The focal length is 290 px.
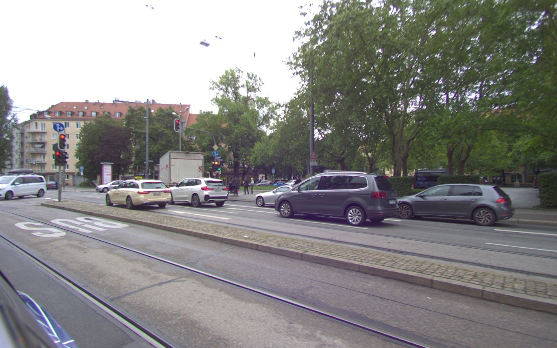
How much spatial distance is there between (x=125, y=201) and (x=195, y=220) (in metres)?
6.10

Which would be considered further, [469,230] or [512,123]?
[512,123]

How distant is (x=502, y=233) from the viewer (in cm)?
814

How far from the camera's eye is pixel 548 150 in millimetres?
43119

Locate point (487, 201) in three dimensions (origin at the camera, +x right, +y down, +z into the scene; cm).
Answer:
(725, 96, 984)

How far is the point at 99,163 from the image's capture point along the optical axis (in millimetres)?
51212

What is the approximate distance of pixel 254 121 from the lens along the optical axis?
57.7m

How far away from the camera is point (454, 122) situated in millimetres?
13992

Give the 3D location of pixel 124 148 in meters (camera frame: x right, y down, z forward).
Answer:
(-27.06, -4.26, 52.24)

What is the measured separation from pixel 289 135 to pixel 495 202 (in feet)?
76.5

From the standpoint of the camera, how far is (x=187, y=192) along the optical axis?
1611 cm

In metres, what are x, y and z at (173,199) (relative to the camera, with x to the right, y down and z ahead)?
(-5.88, 1.51, 16.96)

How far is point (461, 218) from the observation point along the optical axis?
34.1 ft

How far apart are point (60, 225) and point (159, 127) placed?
48.7 m

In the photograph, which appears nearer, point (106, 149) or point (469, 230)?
point (469, 230)

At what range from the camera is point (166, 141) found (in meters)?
59.7

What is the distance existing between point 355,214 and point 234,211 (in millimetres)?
6551

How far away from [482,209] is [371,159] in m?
37.0

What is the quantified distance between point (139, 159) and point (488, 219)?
5755cm

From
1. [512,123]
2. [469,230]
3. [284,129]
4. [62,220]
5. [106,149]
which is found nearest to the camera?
[469,230]

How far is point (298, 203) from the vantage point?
10754 mm

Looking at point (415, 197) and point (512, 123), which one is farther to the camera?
point (512, 123)

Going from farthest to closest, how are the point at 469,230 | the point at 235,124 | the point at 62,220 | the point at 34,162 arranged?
the point at 34,162 → the point at 235,124 → the point at 62,220 → the point at 469,230
